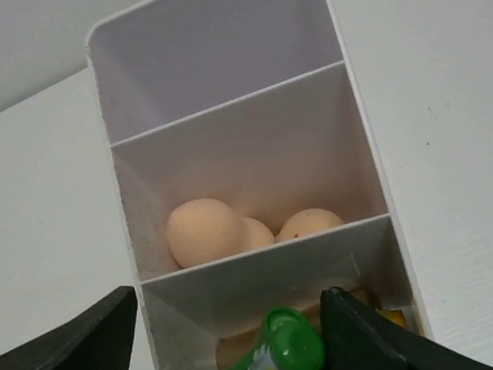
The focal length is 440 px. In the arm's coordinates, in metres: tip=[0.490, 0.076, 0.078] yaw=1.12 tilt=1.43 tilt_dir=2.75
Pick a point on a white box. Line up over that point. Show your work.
White box: pixel (242, 139)
Where the gripper would land: (296, 366)
Error right in the picture ≈ 0.008 m, ignoring height (the point only appears left of the landing spot because of the viewpoint)
Error up in the picture ≈ 0.066 m
Picture right, in the arm's axes = (cos(yaw), sin(yaw)) = (cos(1.12), sin(1.12)) = (0.436, 0.900)
Picture up, in the arm's axes = (-sin(yaw), cos(yaw)) = (-0.900, 0.436)
Move = error right × picture right + error up × picture up = 0.008 × (0.436, 0.900) + 0.066 × (-0.900, 0.436) = (-0.056, 0.036) m
Target = tip + move = (0.490, 0.076) + (-0.056, 0.036) = (0.434, 0.112) m
Length of the move = √((-0.056)² + 0.036²) = 0.067 m
Lined up to begin with (within 0.02 m)? 0.067 ≥ 0.02, so no
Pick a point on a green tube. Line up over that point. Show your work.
Green tube: pixel (287, 357)
Where the gripper would land: (296, 366)
Error right in the picture ≈ 0.020 m, ignoring height (the point only appears left of the landing spot because of the viewpoint)
Error up in the picture ≈ -0.024 m, ignoring height (the point only appears above the landing spot because of the viewpoint)
Picture right, in the arm's axes = (cos(yaw), sin(yaw)) = (cos(1.12), sin(1.12)) = (0.436, 0.900)
Picture up, in the arm's axes = (-sin(yaw), cos(yaw)) = (-0.900, 0.436)
Move = error right × picture right + error up × picture up = 0.020 × (0.436, 0.900) + (-0.024) × (-0.900, 0.436) = (0.030, 0.008) m
Target = tip + move = (0.490, 0.076) + (0.030, 0.008) = (0.520, 0.084) m
Length of the move = √(0.030² + 0.008²) = 0.031 m
Lined up to begin with (within 0.02 m)? 0.031 ≥ 0.02, so no
